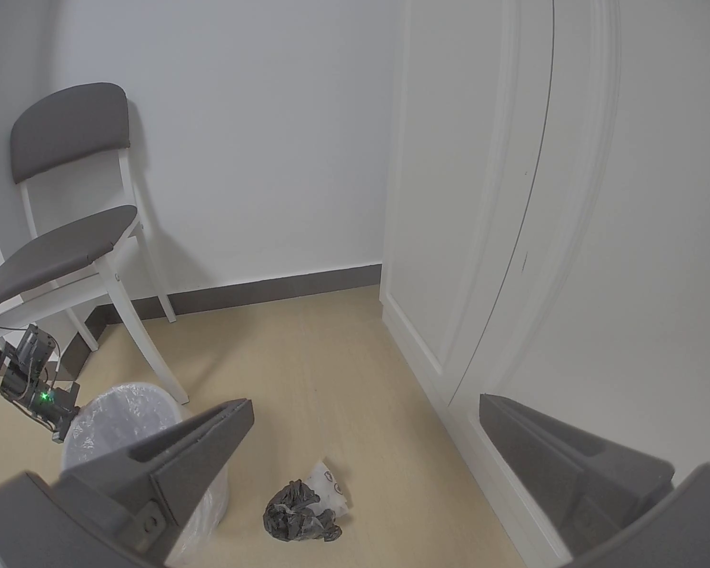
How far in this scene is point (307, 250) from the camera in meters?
0.851

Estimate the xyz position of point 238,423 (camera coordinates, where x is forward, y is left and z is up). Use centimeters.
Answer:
(7.7, 4.2, -5.0)

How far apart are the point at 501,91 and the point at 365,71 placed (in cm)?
55.3

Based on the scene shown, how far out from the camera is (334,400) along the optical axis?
57.5 centimetres

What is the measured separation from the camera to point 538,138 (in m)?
0.196

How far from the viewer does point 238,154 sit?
24.30 inches

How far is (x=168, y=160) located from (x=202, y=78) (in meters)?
0.247

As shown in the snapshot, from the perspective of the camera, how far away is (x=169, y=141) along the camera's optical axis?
0.529m

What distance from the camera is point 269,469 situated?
16.62 inches

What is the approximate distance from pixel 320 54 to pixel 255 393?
3.054 ft

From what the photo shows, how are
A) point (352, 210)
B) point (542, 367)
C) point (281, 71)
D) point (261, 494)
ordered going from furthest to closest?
point (352, 210) > point (281, 71) > point (261, 494) > point (542, 367)

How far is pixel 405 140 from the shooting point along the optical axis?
0.461 m

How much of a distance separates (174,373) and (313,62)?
96.1 centimetres

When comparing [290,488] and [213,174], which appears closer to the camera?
[290,488]

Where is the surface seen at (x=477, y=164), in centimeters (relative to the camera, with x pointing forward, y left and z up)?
(29.3, -16.8, 16.4)

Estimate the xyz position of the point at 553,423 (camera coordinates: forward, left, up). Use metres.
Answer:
(0.056, -0.060, -0.043)

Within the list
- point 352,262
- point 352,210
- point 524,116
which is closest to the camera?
point 524,116

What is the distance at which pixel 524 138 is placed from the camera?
21.4 centimetres

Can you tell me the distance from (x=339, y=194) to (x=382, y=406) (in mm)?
638

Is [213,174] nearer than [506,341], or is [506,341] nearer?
[506,341]

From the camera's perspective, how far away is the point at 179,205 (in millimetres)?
635

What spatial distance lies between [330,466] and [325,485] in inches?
2.84

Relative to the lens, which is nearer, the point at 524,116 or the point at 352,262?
the point at 524,116
